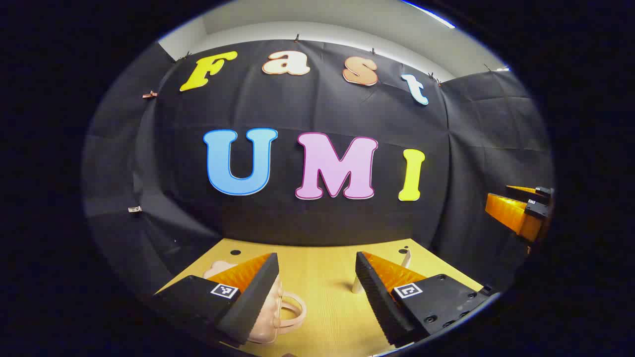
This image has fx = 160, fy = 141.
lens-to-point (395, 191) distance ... 697 millimetres
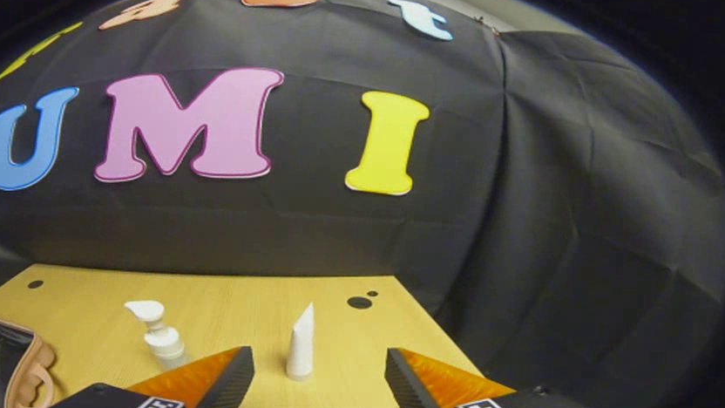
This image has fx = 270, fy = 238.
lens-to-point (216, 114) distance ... 414 millimetres
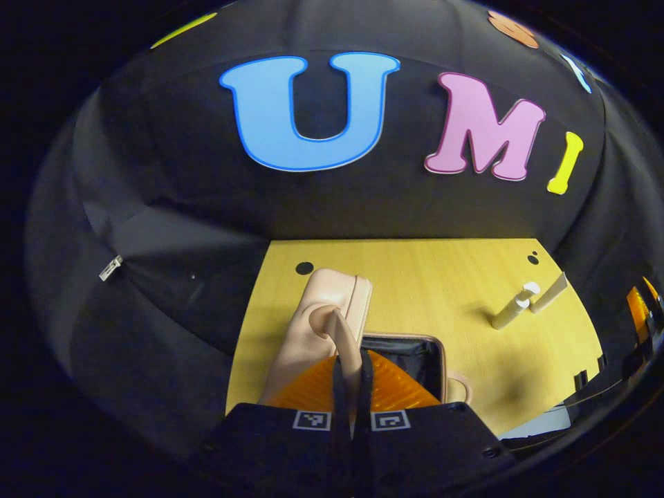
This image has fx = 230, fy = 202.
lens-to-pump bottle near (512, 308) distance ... 379 millimetres
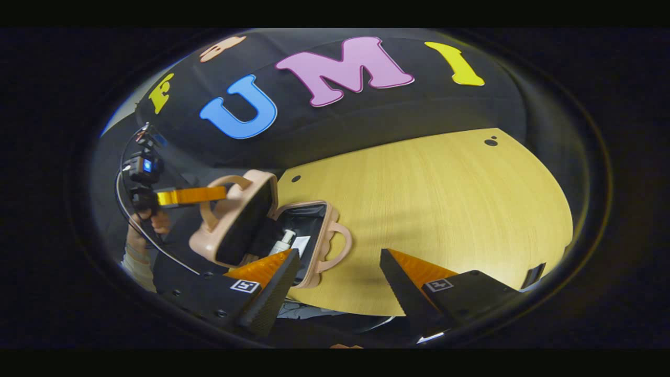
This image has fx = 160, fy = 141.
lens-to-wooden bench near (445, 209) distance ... 312 millimetres
